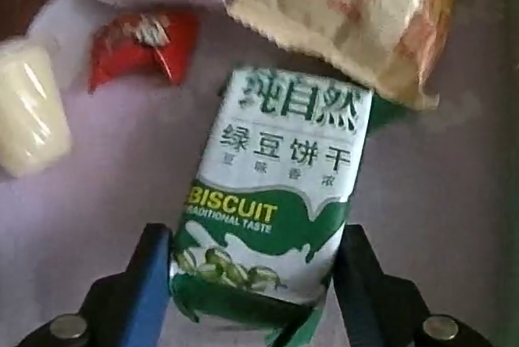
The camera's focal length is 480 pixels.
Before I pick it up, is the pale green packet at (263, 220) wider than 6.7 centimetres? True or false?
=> False.
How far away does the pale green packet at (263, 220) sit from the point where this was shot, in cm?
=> I'd estimate 10.3 centimetres.
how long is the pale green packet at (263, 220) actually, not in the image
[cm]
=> close to 6.1 centimetres
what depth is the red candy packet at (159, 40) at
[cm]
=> Estimated at 15.8 centimetres.
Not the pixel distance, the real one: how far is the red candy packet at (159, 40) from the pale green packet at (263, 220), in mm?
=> 80 millimetres or so.
